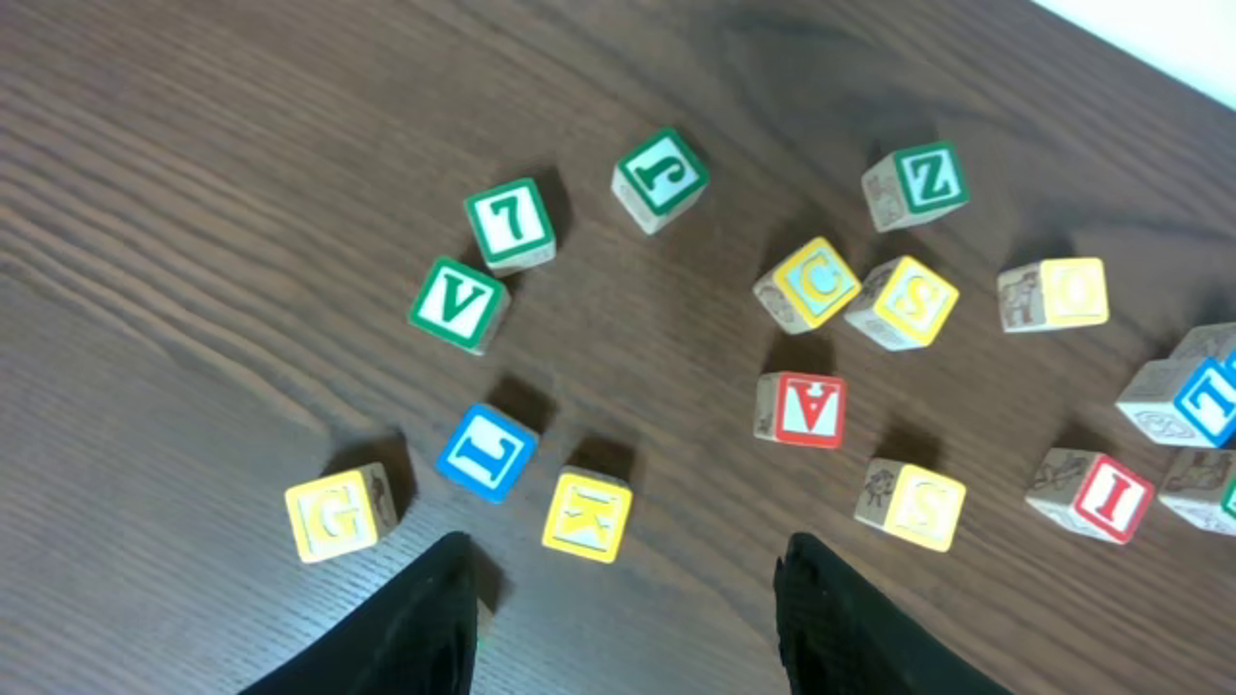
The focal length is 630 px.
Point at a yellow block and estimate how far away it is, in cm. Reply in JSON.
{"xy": [589, 508], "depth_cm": 25.1}
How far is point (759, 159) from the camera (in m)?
0.301
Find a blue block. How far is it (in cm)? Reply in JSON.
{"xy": [491, 446], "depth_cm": 25.0}
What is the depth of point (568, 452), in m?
0.282
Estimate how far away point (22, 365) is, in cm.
26.5
